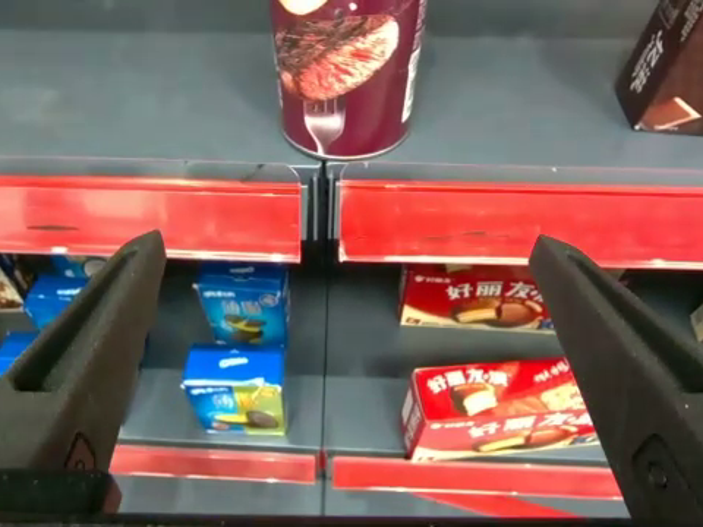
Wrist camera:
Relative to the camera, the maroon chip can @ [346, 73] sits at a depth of 7.9 in.
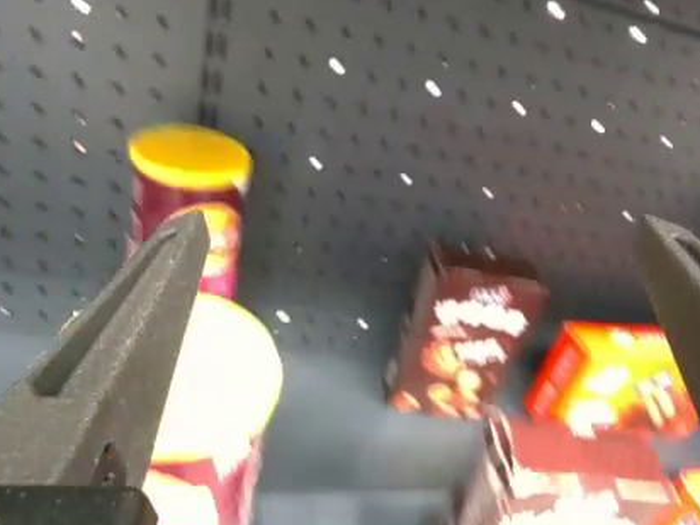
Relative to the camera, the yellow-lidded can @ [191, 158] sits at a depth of 13.3 in.
